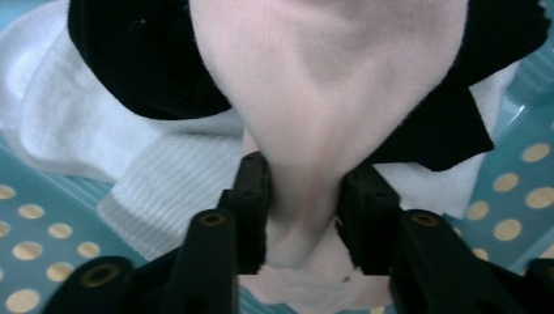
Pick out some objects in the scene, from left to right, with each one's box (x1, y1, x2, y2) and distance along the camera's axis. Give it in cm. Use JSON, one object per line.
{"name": "blue plastic basket", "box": [0, 0, 554, 314], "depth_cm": 12.7}
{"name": "white sock", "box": [0, 0, 242, 183], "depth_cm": 12.5}
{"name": "white sock", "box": [98, 133, 240, 259], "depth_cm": 12.8}

